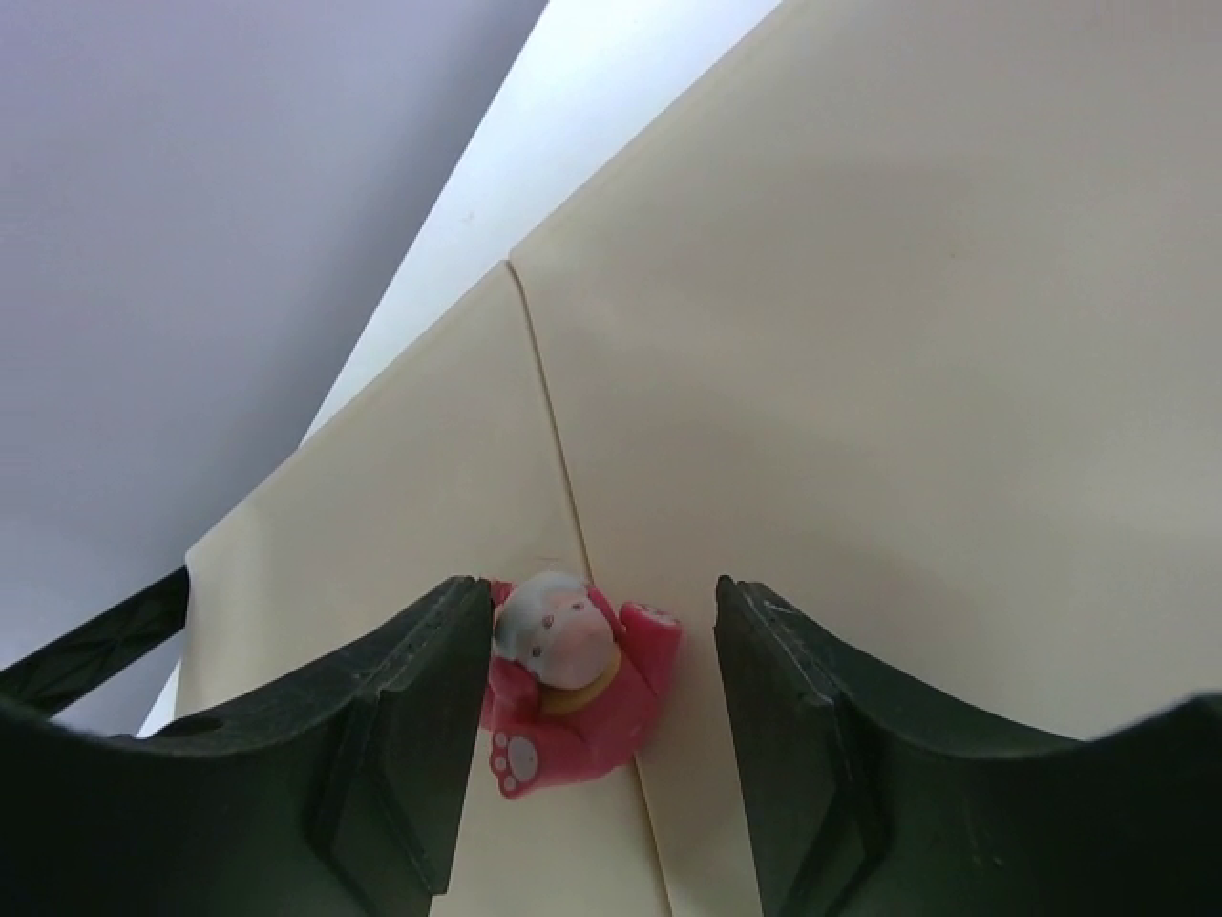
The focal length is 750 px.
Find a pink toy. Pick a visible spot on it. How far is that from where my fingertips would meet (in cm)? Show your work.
Where the fingertips would meet: at (592, 550), depth ≈ 14.9 cm
Pink toy: at (579, 677), depth ≈ 14.3 cm
Forward = object depth − fingertip depth = 14.3 − 14.9 = -0.6 cm
Right of the fingertips ≈ -0.2 cm
Down from the fingertips ≈ 2.3 cm
Total distance = √(forward² + right² + down²) = √((-0.6)² + (-0.2)² + 2.3²) = 2.4 cm
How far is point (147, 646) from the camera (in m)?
0.321
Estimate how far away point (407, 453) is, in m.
0.268
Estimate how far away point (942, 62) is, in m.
0.178
